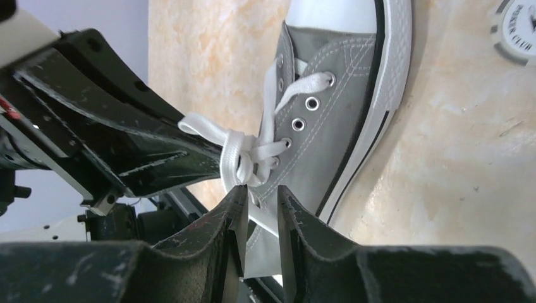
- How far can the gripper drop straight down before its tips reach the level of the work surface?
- 8 cm.
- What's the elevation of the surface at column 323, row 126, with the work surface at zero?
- 4 cm.
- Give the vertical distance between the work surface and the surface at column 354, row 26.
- 4 cm.
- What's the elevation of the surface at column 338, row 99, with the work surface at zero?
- 4 cm.
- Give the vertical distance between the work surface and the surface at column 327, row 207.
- 2 cm.
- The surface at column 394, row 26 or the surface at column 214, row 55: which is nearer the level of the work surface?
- The surface at column 214, row 55.
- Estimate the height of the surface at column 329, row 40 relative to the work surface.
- 4 cm.
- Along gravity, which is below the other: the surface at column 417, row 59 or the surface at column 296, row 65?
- The surface at column 417, row 59.
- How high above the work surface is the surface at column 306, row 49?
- 4 cm.
